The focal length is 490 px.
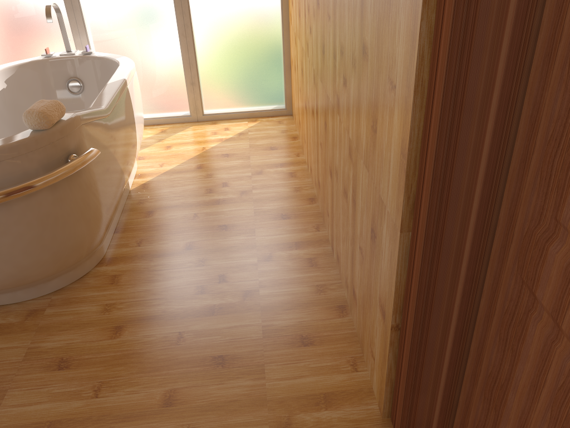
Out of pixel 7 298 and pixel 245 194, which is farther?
pixel 245 194

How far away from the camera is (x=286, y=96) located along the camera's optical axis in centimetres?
358

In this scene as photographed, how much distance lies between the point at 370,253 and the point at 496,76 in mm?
690

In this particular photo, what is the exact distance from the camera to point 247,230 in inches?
92.4

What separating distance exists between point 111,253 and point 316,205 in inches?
39.9

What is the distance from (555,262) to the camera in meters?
0.79

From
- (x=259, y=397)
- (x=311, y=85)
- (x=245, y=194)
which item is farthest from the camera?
(x=245, y=194)

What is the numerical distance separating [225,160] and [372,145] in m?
1.83

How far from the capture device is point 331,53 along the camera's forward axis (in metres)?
1.80

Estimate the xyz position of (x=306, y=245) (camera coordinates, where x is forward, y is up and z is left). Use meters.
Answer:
(2.22, -0.14, -0.10)

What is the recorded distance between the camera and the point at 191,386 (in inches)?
62.3

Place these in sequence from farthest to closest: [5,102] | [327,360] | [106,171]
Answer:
[5,102] → [106,171] → [327,360]

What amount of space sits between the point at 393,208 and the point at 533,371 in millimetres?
437

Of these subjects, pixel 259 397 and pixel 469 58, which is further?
pixel 259 397

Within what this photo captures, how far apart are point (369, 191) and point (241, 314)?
76cm

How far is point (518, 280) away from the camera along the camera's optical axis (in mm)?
914

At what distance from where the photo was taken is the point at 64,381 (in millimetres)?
1620

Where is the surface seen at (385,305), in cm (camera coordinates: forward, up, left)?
(130, -24, -26)

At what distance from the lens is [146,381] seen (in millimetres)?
1607

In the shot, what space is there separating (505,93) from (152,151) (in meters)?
2.66

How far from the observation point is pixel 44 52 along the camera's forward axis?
3010 millimetres

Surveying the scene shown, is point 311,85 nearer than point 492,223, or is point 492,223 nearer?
point 492,223

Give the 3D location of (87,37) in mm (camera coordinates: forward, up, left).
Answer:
(3258, 1167, 1306)
